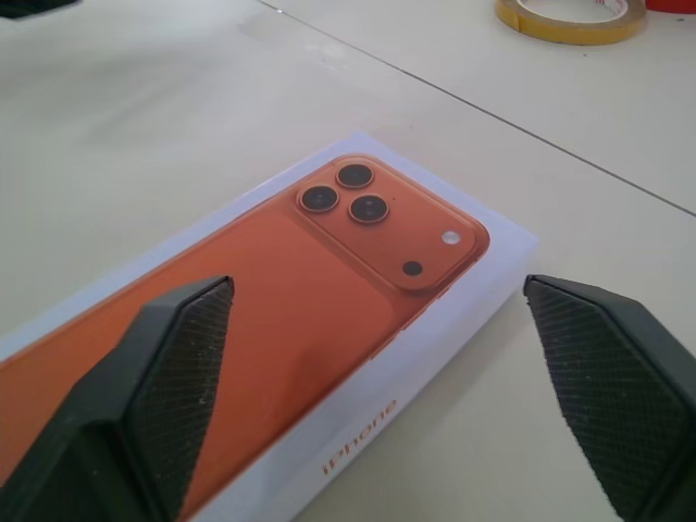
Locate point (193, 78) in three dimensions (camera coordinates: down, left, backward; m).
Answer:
(-0.126, 0.103, -0.295)

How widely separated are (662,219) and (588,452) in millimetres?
168

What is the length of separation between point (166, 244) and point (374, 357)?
0.091m

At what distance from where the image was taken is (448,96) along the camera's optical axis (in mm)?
269

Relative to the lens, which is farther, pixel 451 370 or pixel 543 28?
pixel 543 28

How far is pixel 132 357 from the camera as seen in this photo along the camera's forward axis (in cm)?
6.4

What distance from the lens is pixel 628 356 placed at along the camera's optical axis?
0.220ft

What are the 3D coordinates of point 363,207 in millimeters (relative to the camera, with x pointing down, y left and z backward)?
(-21, -8, -172)

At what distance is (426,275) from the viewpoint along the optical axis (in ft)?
0.491

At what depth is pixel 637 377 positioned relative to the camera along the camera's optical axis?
65mm

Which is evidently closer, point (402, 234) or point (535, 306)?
point (535, 306)

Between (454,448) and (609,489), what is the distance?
0.223ft

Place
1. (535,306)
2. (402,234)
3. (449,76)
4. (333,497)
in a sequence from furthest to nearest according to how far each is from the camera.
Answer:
1. (449,76)
2. (402,234)
3. (333,497)
4. (535,306)

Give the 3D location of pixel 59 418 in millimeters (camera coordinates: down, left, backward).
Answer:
(21, 37, -56)

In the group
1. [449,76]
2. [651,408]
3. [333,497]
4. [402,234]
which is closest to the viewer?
[651,408]

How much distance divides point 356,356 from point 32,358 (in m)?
0.097

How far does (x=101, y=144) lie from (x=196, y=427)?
23.1 centimetres

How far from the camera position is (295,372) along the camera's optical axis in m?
0.125

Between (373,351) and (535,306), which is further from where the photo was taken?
(373,351)

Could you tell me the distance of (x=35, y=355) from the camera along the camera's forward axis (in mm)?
126

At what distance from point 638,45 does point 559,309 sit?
0.315 meters

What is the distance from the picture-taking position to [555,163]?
8.86 inches

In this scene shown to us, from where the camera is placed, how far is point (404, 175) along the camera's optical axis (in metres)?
0.183
